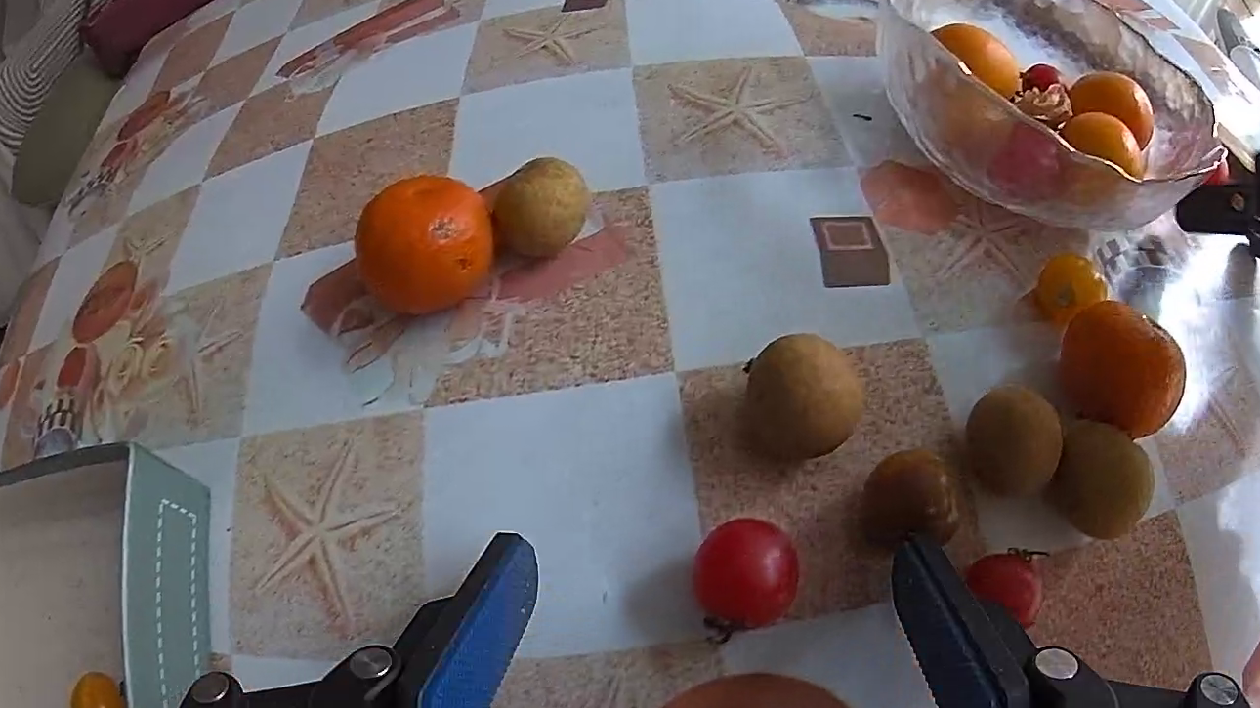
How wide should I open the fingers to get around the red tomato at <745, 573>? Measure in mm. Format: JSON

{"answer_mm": 21}

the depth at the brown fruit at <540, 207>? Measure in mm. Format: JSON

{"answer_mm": 146}

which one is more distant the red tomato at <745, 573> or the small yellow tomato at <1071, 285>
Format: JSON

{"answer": "small yellow tomato"}

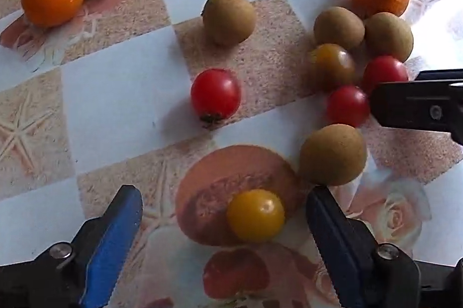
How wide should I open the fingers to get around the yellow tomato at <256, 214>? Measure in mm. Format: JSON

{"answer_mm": 22}

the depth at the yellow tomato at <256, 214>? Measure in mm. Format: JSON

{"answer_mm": 104}

